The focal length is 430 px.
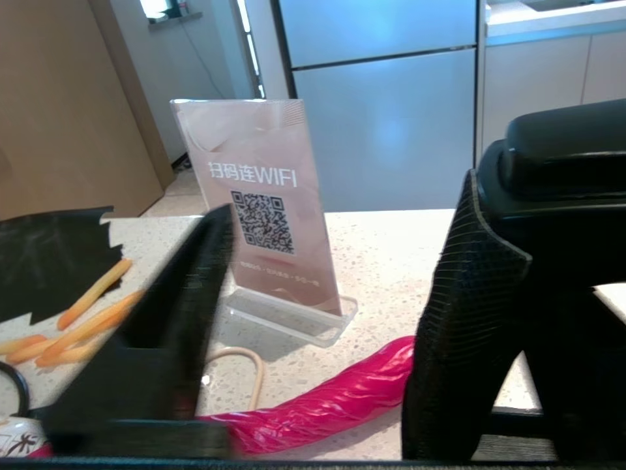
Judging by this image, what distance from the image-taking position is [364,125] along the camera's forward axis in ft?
5.098

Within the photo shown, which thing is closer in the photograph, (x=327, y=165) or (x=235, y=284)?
(x=235, y=284)

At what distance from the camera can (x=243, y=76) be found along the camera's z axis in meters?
4.056

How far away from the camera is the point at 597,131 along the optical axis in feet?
0.202

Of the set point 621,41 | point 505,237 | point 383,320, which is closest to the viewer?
point 505,237

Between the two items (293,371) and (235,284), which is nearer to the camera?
(293,371)

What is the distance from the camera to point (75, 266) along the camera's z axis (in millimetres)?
441

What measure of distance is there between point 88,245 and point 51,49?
205.6 cm

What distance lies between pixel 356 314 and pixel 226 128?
0.158m

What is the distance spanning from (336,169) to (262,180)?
1.462 m

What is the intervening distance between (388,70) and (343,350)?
1.314 metres

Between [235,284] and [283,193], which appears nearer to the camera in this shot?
[283,193]

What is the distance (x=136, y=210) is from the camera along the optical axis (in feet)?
8.360

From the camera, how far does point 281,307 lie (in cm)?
32.3

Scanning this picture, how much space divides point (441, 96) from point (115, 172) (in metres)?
1.853

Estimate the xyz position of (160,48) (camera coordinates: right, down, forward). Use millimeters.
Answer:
(-1119, -1366, 3133)

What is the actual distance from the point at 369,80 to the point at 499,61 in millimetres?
428

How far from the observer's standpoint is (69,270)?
435 mm

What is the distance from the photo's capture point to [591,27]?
1.241 meters

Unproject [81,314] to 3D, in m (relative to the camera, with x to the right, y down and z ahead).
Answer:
(-0.200, 0.069, 0.367)

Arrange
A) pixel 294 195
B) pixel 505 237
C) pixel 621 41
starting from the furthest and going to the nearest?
pixel 621 41 → pixel 294 195 → pixel 505 237

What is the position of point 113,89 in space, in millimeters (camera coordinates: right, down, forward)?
(-1132, -827, 2428)

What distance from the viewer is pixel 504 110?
1451 millimetres
